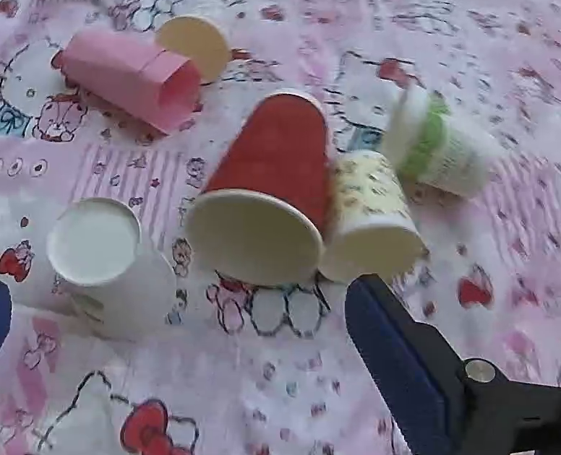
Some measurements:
(1) From the camera, how far is the point at (428, 344)?
Solution: approximately 9.1 centimetres
(2) Along the viewing direction, how far away is the point at (315, 330)?
Solution: approximately 28.4 centimetres
(3) I'd like the distance from the camera to the point at (313, 444).
Solution: approximately 24.2 centimetres
(4) What's farther from the viewpoint: the point at (527, 27) or the point at (1, 454)?
Solution: the point at (527, 27)
